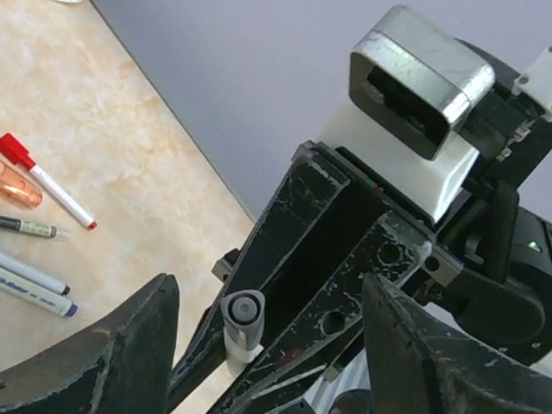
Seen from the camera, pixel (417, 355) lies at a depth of 9 cm.
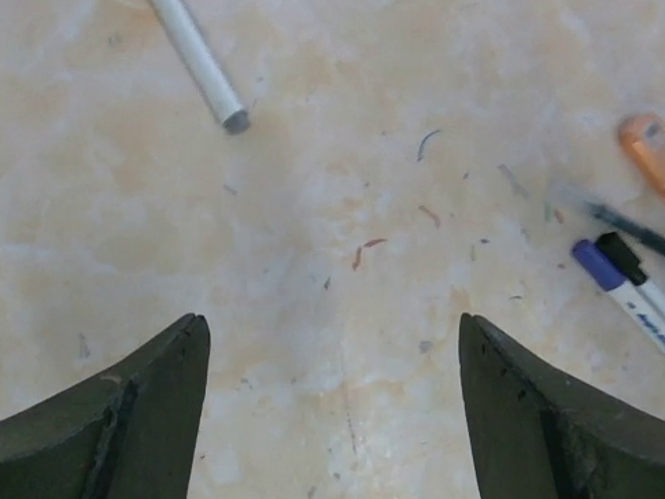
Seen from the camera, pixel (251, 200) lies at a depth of 27 cm.
